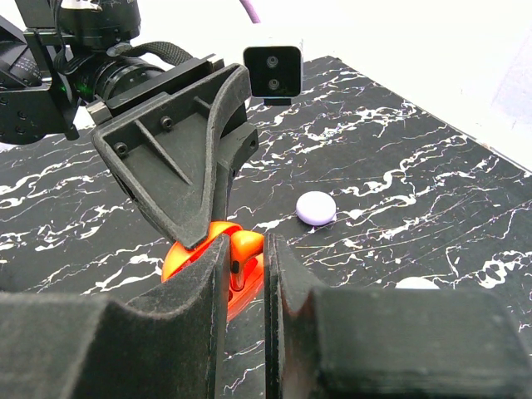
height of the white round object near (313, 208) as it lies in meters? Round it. 0.02 m
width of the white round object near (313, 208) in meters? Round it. 0.05 m
